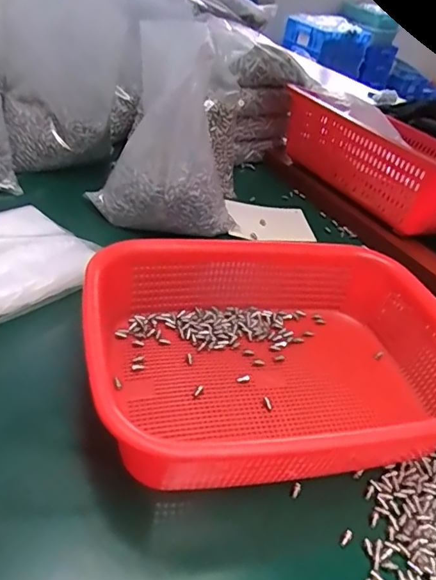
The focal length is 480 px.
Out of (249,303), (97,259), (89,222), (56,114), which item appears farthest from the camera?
(89,222)

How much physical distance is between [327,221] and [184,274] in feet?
0.937

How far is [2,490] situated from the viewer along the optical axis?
0.298m

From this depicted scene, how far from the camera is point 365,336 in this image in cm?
45.9

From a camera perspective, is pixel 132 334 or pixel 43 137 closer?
pixel 132 334

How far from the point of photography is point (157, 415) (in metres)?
0.348

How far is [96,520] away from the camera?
30.2 centimetres

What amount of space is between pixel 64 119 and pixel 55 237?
0.535 ft

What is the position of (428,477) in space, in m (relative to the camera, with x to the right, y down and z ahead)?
(0.152, 0.135, 0.348)

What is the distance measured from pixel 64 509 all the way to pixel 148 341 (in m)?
0.142

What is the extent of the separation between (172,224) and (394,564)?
0.364 meters

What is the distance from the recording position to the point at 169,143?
1.461 ft

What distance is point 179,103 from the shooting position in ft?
1.407

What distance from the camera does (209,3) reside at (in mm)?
682

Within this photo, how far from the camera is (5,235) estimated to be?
46.6cm

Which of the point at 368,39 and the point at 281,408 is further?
the point at 368,39

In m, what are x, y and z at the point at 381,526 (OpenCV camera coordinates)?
(0.107, 0.154, 0.314)

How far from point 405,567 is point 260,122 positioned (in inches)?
22.51

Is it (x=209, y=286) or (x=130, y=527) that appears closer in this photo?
(x=130, y=527)

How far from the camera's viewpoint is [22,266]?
42.0 cm

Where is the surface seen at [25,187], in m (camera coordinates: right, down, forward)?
(-0.227, -0.122, 0.570)

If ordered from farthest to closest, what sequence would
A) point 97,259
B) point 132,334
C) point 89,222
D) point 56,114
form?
point 89,222 → point 56,114 → point 132,334 → point 97,259

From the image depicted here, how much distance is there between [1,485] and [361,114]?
67.4cm
